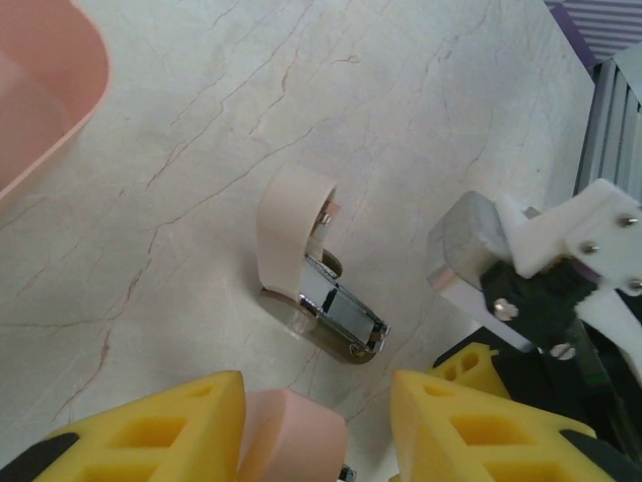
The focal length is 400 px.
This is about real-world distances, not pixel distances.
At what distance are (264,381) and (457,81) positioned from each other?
0.234 m

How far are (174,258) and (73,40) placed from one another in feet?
0.247

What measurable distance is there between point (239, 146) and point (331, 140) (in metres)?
0.051

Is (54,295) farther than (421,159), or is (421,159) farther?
(421,159)

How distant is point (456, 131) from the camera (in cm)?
26.3

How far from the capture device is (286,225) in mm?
104

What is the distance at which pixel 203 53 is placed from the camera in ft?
0.555

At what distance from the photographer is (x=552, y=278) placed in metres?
0.099

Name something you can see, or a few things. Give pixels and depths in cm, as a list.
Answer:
- opened stapler (331, 306): 16.2 cm

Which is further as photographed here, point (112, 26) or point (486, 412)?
point (112, 26)

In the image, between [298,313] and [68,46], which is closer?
[68,46]

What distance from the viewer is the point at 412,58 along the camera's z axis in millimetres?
250

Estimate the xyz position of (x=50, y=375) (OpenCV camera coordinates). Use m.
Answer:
(-0.084, 0.042, 0.121)

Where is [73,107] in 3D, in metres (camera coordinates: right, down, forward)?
(-0.083, -0.045, 0.131)

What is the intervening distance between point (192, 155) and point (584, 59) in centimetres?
50.9

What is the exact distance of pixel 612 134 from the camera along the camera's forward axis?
417mm

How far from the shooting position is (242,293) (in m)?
0.161

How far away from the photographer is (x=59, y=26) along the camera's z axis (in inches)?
4.30
